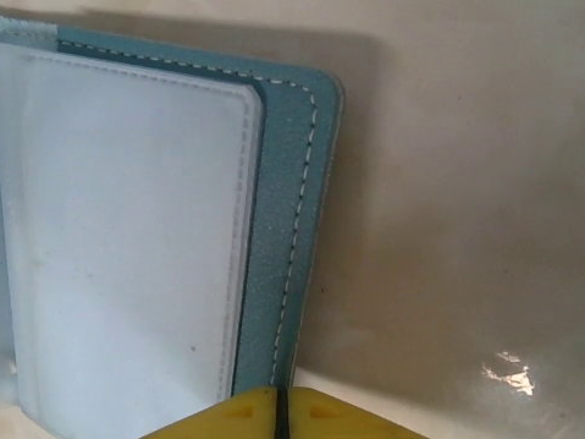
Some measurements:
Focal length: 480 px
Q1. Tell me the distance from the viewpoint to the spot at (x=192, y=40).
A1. 0.09 meters

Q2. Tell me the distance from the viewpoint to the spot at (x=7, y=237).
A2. 0.11 meters

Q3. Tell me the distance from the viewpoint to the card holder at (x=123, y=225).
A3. 0.10 meters

